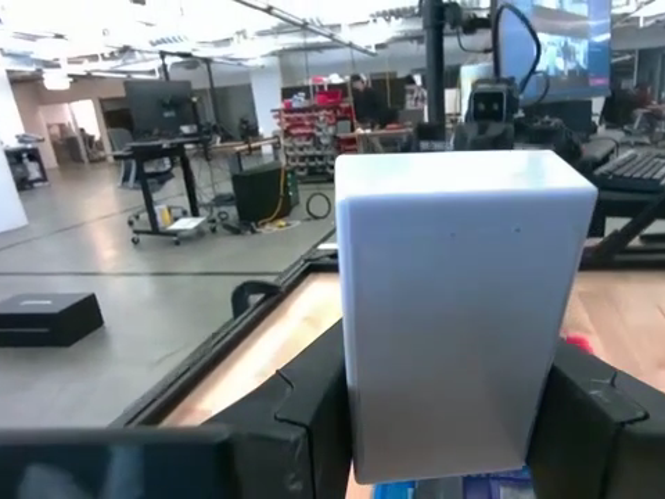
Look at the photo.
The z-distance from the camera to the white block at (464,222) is 2.4 in.
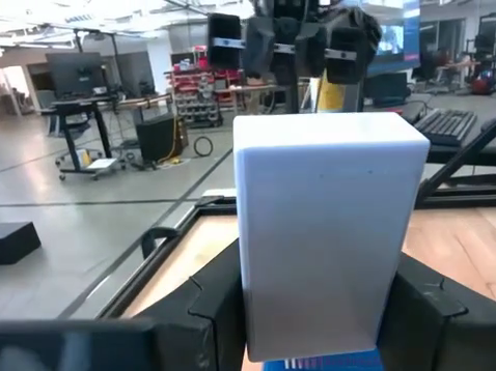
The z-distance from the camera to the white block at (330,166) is 2.4 in.
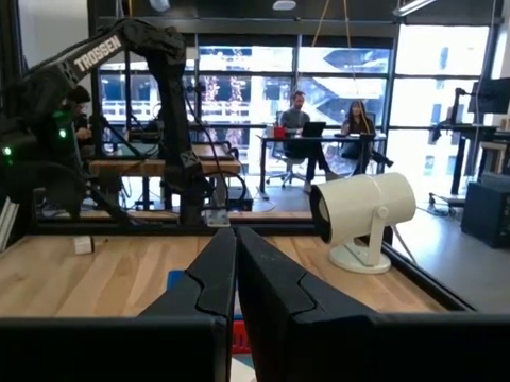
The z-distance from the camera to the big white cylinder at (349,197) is 22.5 in.
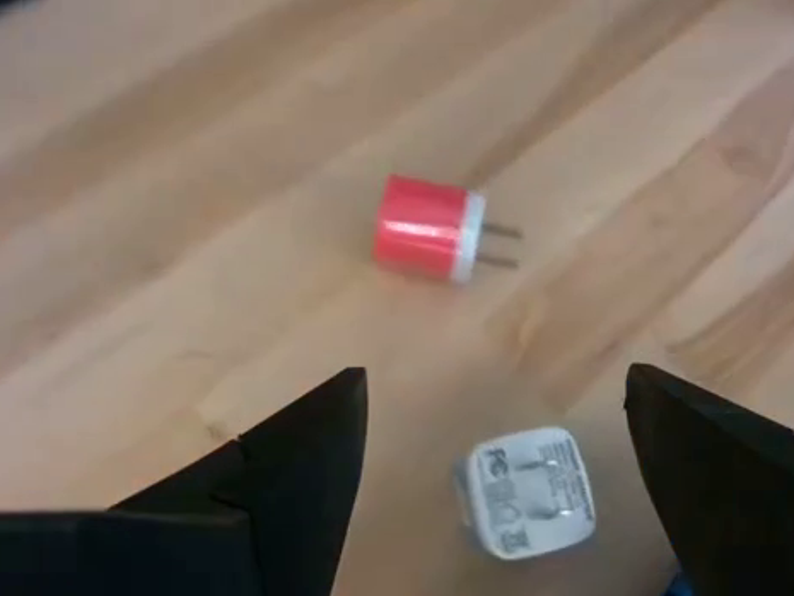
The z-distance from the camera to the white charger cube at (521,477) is 6.0 in.
